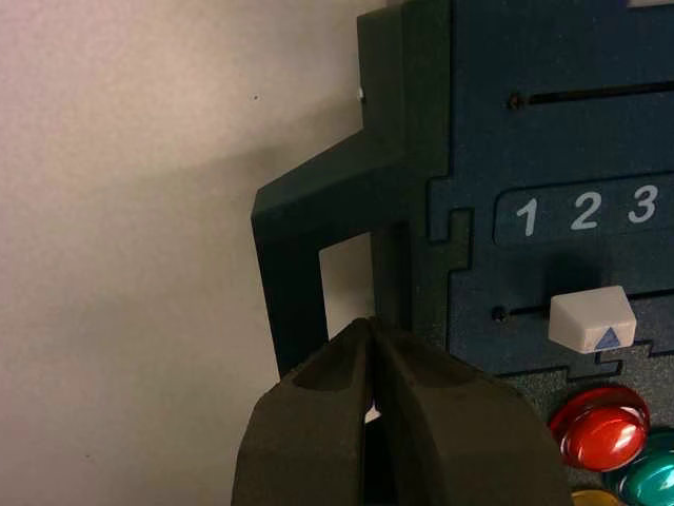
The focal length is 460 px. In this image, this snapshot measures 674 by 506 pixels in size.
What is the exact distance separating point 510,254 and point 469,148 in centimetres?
2.9

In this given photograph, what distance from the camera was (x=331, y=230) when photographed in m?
0.112

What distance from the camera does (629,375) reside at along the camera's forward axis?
12.9 centimetres

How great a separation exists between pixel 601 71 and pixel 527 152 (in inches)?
0.87

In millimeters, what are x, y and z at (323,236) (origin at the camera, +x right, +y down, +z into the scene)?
(-3, -4, 113)

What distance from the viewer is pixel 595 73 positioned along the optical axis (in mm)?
97

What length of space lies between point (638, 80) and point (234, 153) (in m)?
0.121

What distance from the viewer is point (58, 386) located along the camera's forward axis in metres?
0.201

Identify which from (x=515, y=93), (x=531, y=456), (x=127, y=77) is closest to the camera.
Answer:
(x=531, y=456)

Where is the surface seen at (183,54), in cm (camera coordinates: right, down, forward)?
(-5.0, -6.5, 14.8)

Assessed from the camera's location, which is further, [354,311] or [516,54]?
[354,311]

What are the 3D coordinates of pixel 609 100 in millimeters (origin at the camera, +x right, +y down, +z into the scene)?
(60, -33, 99)

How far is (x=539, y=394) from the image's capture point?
0.130m

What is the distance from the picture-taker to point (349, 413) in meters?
0.078

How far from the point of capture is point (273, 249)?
0.372 feet

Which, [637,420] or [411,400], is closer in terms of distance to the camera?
[411,400]

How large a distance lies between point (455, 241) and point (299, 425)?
59mm

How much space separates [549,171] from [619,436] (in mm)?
79

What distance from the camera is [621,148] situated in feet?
0.338

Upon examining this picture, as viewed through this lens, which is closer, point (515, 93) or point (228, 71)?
point (515, 93)

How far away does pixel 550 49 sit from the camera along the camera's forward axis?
0.310 feet

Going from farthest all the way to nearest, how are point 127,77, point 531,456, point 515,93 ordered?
point 127,77
point 515,93
point 531,456

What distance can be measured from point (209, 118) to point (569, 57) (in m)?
0.112
